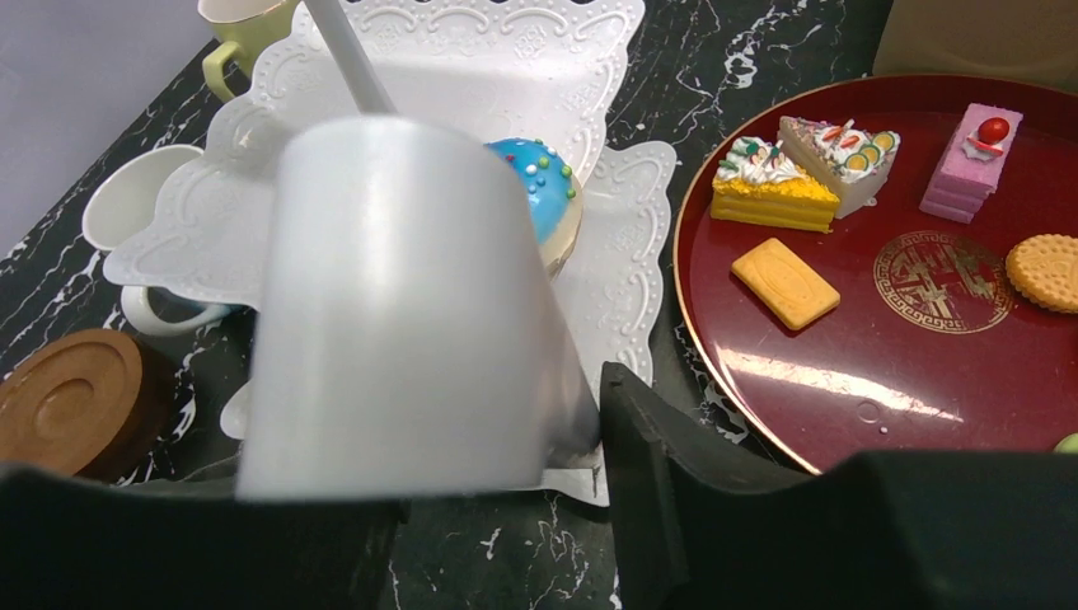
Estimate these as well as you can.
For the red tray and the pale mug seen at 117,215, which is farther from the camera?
the pale mug

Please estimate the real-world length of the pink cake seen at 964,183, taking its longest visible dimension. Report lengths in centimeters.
7.2 cm

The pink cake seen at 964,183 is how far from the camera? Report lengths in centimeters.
30.8 cm

